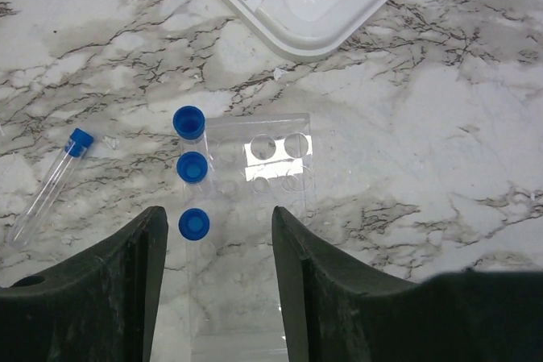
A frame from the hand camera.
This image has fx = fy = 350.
Which way — left or right — should the gripper slide to avoid the white lid?

Left.

Which direction, right or left, gets the blue cap @ x=194, y=221 over to the white lid?

Right.

Camera-relative depth: does the blue cap @ x=194, y=221 move closer or farther to get to the white lid?

Farther.

Down or up: in the picture, where is the blue cap @ x=194, y=221 compared with the white lid?

Down.

